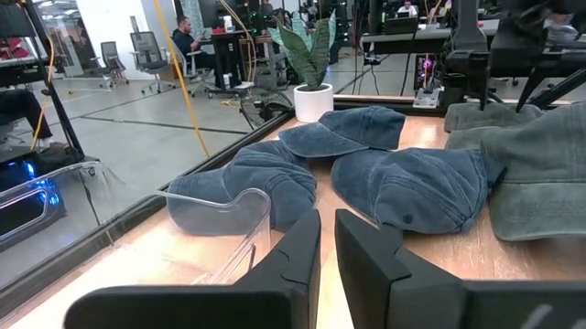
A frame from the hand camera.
Is the spot at pixel [135, 154] farther from the camera than the spot at pixel [149, 46]? Yes or no?
no
Is the spot at pixel [272, 130] farther from the camera than the spot at pixel [23, 253]? Yes or no?
yes
Is the spot at pixel [364, 250] farther from the camera than the spot at pixel [221, 79]? Yes or no?
no
The spot at pixel [521, 26] is how far from the spot at pixel [221, 79]?
approximately 189.2 in
Say how far the spot at pixel [364, 250] is from the spot at pixel [149, 46].
approximately 255.6 in
How far is the spot at pixel [521, 26] from where the picture was taken?
approximately 16.3 in
